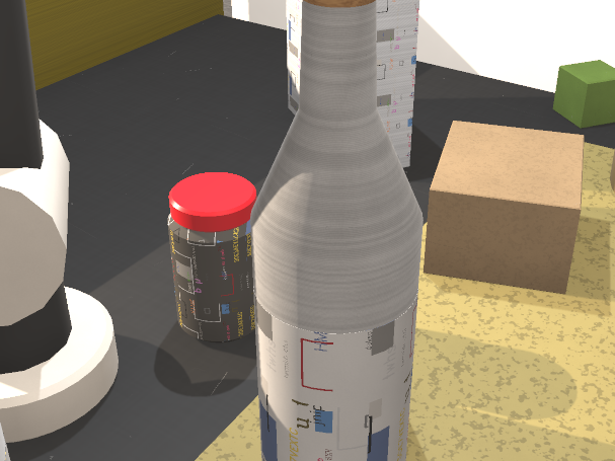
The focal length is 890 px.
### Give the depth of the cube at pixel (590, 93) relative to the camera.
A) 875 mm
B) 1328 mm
A) 875 mm

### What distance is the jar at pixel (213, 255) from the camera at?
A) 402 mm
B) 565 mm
B) 565 mm

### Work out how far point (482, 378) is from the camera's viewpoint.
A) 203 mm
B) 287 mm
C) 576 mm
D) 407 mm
C) 576 mm

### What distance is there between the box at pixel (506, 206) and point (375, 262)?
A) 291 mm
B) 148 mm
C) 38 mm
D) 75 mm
A) 291 mm

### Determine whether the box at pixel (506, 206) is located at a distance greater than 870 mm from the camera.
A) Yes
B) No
B) No

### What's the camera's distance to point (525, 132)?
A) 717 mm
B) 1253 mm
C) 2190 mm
A) 717 mm

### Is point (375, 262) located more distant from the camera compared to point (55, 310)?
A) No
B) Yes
A) No

